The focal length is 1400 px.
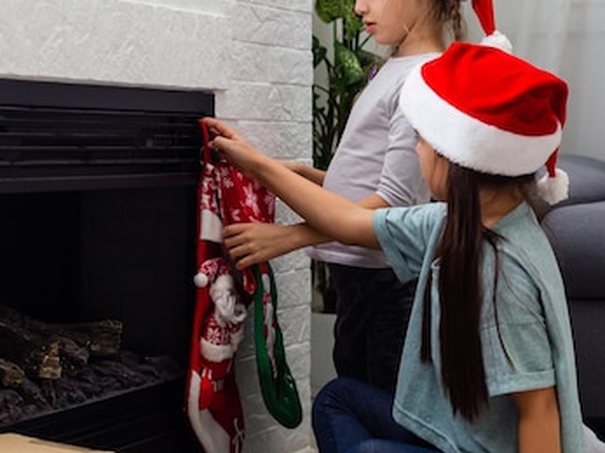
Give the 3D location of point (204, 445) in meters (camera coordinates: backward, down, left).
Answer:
(-2.35, 0.37, 0.16)

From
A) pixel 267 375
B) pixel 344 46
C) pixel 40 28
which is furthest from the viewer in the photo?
pixel 344 46

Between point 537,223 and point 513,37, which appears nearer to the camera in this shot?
point 537,223

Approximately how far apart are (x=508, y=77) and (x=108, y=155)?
0.63 m

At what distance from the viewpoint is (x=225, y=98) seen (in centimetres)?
244

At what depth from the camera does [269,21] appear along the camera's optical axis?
2.57m

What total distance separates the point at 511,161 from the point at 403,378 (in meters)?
0.37

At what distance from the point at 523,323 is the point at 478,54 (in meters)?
0.39

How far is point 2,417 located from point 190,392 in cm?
37

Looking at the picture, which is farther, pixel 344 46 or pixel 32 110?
pixel 344 46

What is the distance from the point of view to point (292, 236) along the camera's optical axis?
228 cm

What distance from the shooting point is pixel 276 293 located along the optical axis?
8.20 feet

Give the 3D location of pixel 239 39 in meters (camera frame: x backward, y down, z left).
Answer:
(-2.48, -0.33, 0.11)

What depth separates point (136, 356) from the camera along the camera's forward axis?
2.42 m

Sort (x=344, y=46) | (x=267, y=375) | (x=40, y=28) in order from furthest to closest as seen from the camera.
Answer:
(x=344, y=46) > (x=267, y=375) > (x=40, y=28)

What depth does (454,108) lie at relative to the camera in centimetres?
197

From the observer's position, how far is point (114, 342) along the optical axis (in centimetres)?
242

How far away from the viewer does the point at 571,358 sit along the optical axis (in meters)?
2.00

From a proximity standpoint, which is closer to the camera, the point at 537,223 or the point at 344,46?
the point at 537,223

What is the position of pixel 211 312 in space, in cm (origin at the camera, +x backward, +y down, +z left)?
(-234, 14, 15)

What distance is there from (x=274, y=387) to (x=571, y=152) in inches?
61.1

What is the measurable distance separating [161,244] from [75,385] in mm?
297

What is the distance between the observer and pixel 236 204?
2.36m
